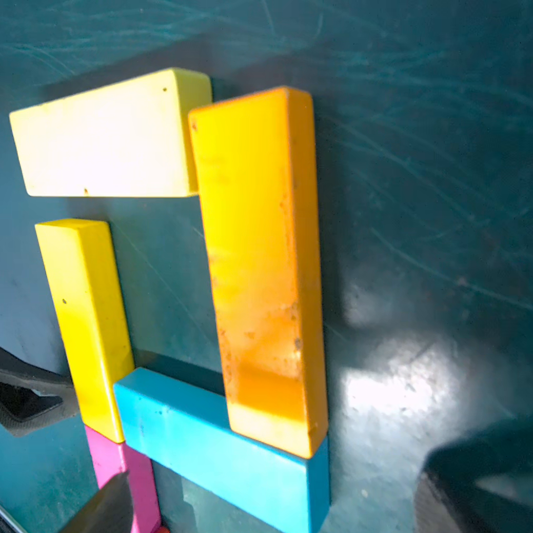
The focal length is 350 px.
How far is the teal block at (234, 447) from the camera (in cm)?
13.0
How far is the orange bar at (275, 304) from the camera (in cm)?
8.5
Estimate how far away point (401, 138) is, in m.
0.077
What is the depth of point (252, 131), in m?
0.081
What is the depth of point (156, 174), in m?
0.100
